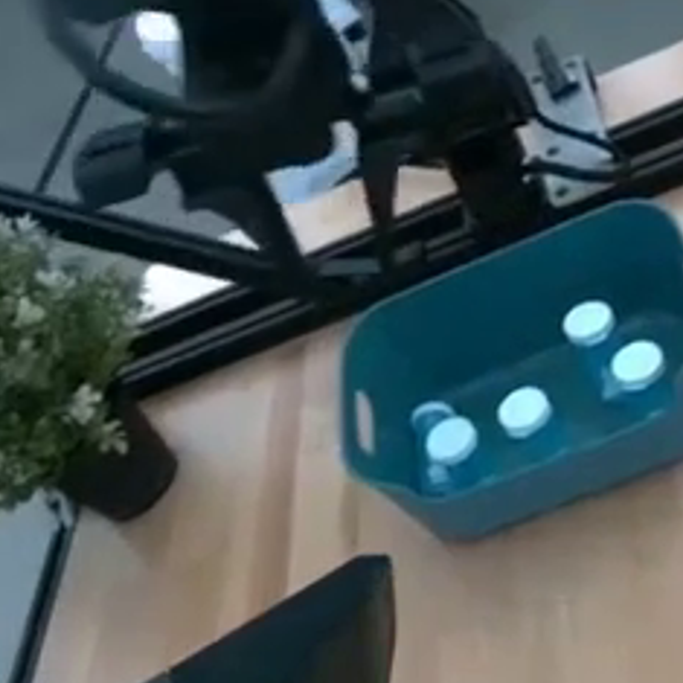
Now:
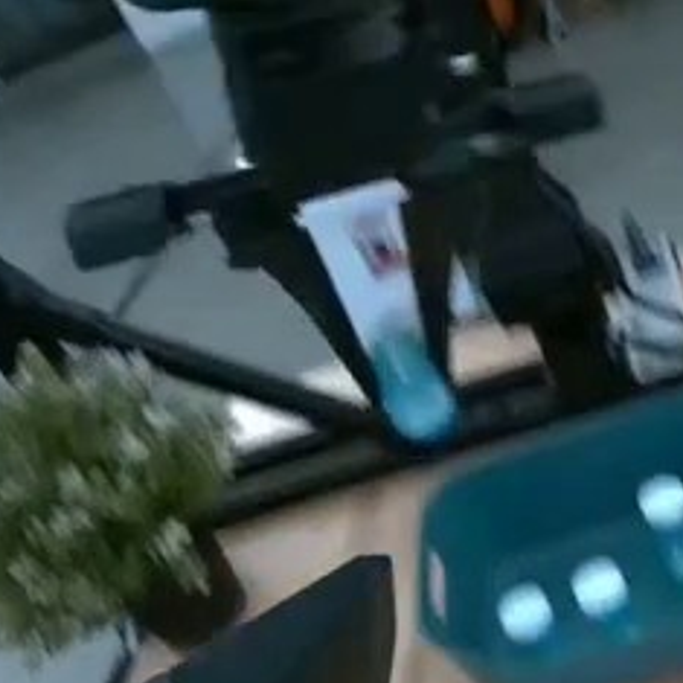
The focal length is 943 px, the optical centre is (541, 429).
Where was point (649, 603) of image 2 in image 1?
[576, 422]
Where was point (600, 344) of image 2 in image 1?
[515, 175]
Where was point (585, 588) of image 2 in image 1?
[510, 412]
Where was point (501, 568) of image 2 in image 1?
[425, 400]
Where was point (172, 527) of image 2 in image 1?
[85, 392]
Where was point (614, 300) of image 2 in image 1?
[528, 129]
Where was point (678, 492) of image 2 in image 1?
[598, 312]
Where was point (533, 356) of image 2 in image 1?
[450, 197]
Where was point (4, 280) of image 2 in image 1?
out of view
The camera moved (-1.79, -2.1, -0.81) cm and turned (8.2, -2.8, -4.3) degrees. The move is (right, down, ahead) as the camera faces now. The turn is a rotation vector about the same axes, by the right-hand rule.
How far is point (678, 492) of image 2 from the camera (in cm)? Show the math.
Match in image 1: (598, 312)
Lens distortion: small
With the camera's turn undone = (598, 312) rotated by (-8.2, 2.8, 4.3) degrees = (647, 454)
Disparity in y = 454 - 492 = -38 px
Pixels from centre = 454 - 429 = 25 px
Depth = (focal length * move down - pixels from centre * move ahead) / disparity = (943 * (-2.1) - 25 * (-0.81)) / (-38) = (-1980.3 - (-20.25)) / (-38) = -1960.05 / (-38) = 51.6 cm
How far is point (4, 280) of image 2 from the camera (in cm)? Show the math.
Match in image 1: out of view, so can't triangulate
Estimated depth: about 60.8 cm
